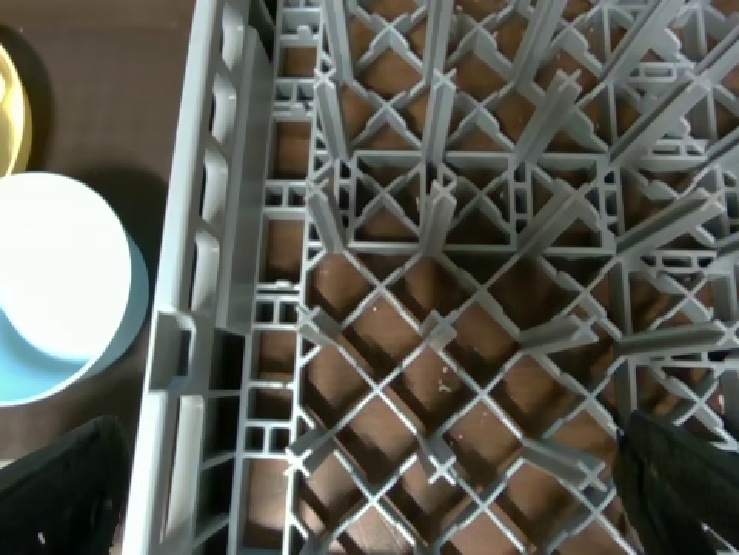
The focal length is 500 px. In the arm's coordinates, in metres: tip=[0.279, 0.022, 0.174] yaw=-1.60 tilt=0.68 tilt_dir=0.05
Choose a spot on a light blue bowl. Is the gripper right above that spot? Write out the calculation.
Light blue bowl: pixel (14, 285)
Spot straight below the gripper: (385, 422)
Gap right in the image ~ -0.217 m
Gap up in the image ~ 0.075 m
Image right, in the arm's axes = (cos(yaw), sin(yaw)) = (cos(-1.60), sin(-1.60)) = (-0.029, -1.000)
Image up, in the arm's axes = (-sin(yaw), cos(yaw)) = (1.000, -0.029)
Move = gap right * image right + gap up * image up = -0.217 * (-0.029, -1.000) + 0.075 * (1.000, -0.029) = (0.081, 0.215) m
Target = tip + move = (0.279, 0.022) + (0.081, 0.215) = (0.360, 0.237) m
Length of the move = sqrt(0.081**2 + 0.215**2) = 0.230 m
Lined up (within 0.02 m)? 0.230 >= 0.02, so no
